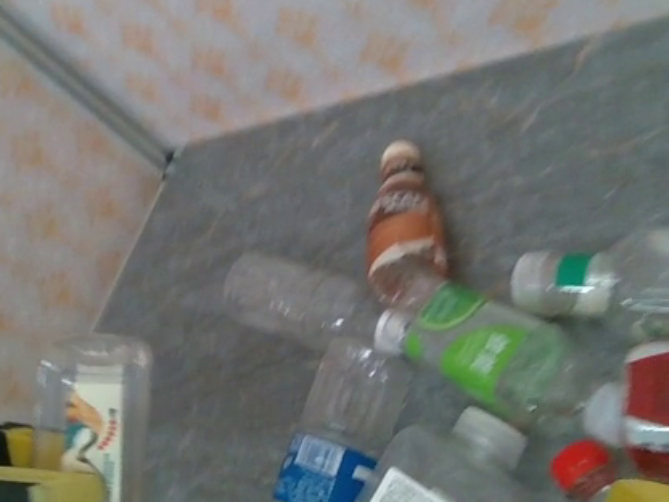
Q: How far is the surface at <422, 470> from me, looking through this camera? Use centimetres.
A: Around 36.7 centimetres.
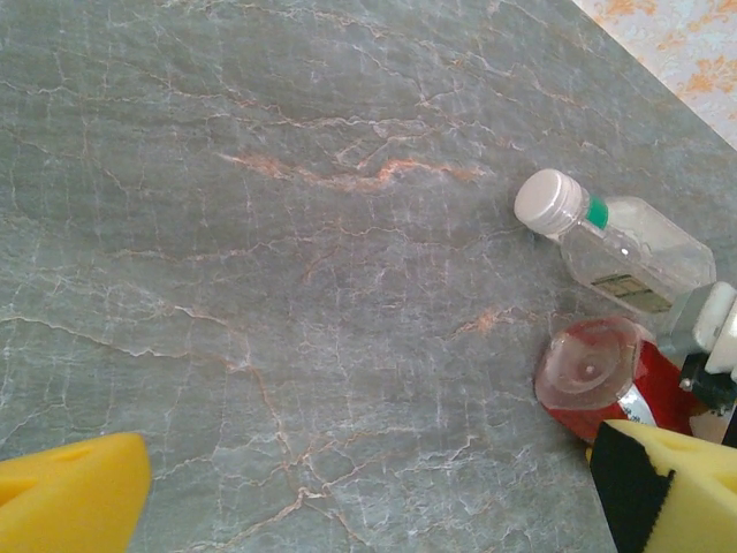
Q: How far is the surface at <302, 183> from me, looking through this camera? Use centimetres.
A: Around 24.4 centimetres.
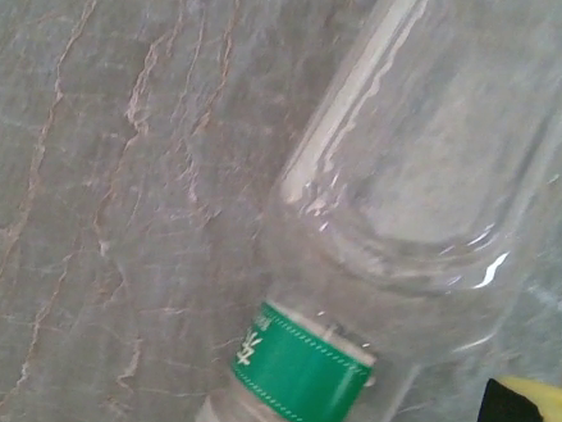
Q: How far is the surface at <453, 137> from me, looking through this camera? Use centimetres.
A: Around 11.0 centimetres.
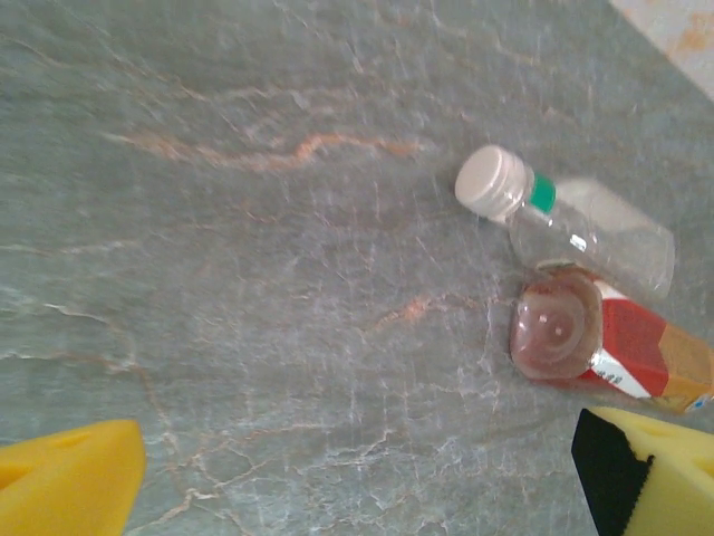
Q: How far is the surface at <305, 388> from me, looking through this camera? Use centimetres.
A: Around 22.9 centimetres.
